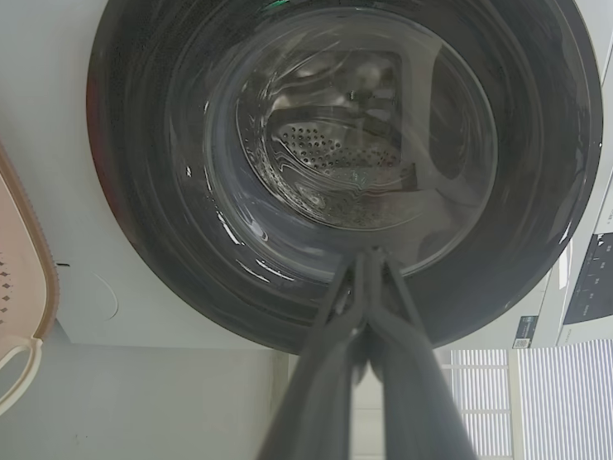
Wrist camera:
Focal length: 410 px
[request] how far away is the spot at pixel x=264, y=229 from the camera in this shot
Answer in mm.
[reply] Measured from the camera, the spot at pixel x=264, y=229 is 506mm away.
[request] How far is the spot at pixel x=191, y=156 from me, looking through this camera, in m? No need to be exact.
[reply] The depth of the spot at pixel x=191, y=156 is 0.44m.
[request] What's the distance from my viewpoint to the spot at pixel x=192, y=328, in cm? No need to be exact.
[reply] The spot at pixel x=192, y=328 is at a depth of 63cm.
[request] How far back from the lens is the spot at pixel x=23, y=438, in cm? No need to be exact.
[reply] The spot at pixel x=23, y=438 sits 65cm from the camera.
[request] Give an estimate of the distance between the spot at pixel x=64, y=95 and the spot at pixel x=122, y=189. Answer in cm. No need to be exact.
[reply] The distance from the spot at pixel x=64, y=95 to the spot at pixel x=122, y=189 is 12cm.
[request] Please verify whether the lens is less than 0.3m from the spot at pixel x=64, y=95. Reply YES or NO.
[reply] NO
